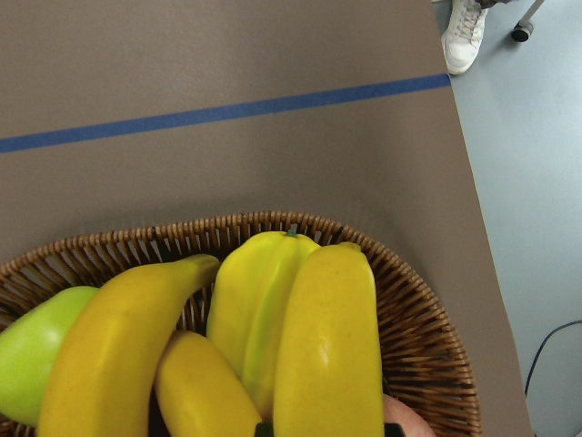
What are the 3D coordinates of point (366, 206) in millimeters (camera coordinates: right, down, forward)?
(51, -7, 285)

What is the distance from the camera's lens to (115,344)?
0.565 ft

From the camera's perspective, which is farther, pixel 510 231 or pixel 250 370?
pixel 510 231

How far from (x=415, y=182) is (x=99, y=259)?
0.678 feet

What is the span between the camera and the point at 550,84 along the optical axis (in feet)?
3.979

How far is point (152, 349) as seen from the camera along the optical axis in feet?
0.599

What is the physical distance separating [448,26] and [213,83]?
1.098 meters

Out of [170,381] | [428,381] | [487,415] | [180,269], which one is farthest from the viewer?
[487,415]

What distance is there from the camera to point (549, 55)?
122.5 centimetres

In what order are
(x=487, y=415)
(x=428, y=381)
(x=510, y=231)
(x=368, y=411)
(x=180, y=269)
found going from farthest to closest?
(x=510, y=231), (x=487, y=415), (x=428, y=381), (x=180, y=269), (x=368, y=411)

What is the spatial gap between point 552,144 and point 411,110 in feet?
3.661

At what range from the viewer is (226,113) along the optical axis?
292mm

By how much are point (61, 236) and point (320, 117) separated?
19.1 centimetres

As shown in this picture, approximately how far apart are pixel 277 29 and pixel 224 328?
212mm

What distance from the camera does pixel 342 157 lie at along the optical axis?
0.289 m

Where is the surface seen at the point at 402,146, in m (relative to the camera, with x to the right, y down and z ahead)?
(0.077, -0.049, 0.292)

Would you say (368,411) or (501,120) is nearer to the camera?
(368,411)

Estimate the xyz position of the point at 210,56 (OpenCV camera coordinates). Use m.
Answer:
(-0.057, -0.113, 0.297)

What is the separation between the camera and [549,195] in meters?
1.167

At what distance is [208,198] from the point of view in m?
0.283

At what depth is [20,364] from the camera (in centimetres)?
19.5

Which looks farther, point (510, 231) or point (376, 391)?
point (510, 231)

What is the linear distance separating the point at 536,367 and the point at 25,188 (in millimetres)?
1232
